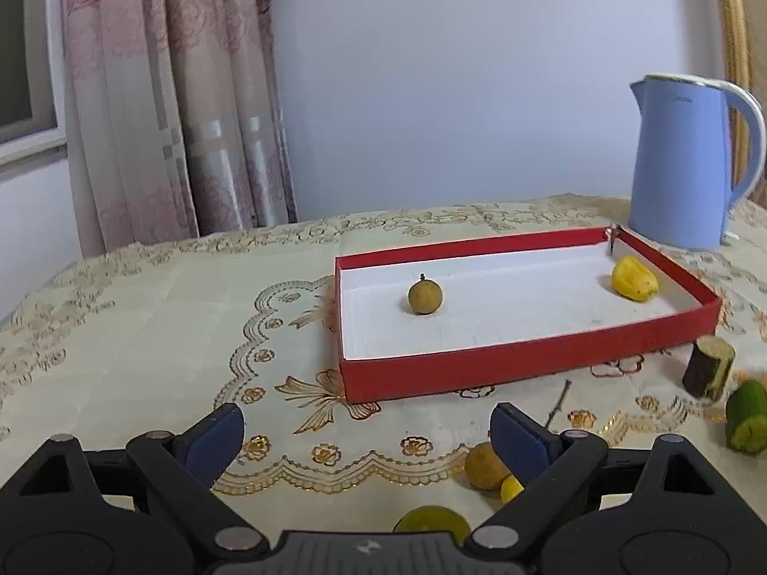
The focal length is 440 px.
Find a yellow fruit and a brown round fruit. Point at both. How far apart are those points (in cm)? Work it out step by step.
Yellow fruit: pixel (633, 281), depth ≈ 35.6 cm
Brown round fruit: pixel (425, 295), depth ≈ 36.7 cm
Gap across the image ≈ 20.0 cm
Depth gap = 36.7 - 35.6 = 1.1 cm
Distance = √(gap across the image² + depth gap²) = √(20.0² + 1.1²) = 20.0 cm
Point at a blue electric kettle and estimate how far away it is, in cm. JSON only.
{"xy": [683, 163], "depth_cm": 44.1}
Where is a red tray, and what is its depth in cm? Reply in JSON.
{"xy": [519, 363], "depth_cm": 27.7}
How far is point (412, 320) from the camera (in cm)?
37.2
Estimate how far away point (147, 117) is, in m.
0.77
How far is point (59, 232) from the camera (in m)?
0.80
